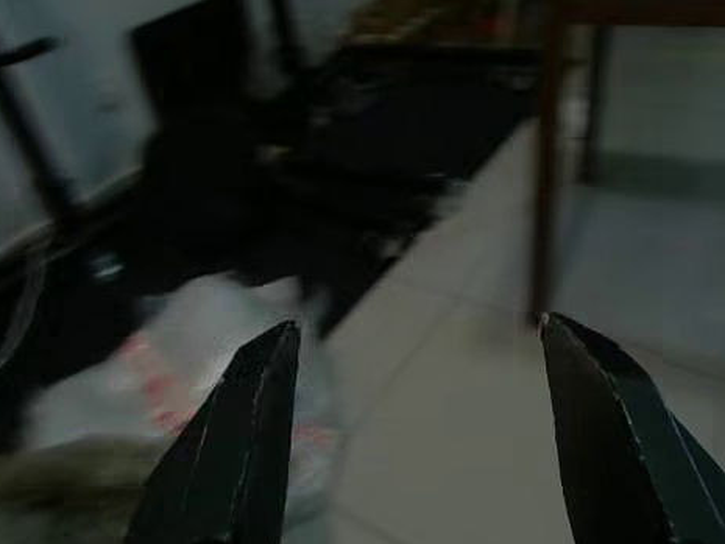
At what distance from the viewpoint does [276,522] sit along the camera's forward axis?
0.295 feet

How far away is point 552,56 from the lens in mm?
895

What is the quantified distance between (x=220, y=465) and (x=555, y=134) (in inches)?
38.13

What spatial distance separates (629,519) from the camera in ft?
0.25

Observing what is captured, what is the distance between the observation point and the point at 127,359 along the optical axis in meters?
0.99

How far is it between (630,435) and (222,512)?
0.161 ft

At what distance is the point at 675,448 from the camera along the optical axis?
0.07 metres

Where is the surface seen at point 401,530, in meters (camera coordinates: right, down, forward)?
(0.056, 0.373, 0.919)

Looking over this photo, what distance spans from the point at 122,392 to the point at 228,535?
94.6 cm

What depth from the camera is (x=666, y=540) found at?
0.07 metres

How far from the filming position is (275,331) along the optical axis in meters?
0.11

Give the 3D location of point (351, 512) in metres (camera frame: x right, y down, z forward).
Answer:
(-0.016, 0.361, 0.960)

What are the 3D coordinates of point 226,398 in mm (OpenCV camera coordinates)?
(-18, 17, 86)

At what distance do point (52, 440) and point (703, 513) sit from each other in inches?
36.64

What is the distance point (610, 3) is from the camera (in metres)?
0.84

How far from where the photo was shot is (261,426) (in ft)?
0.28
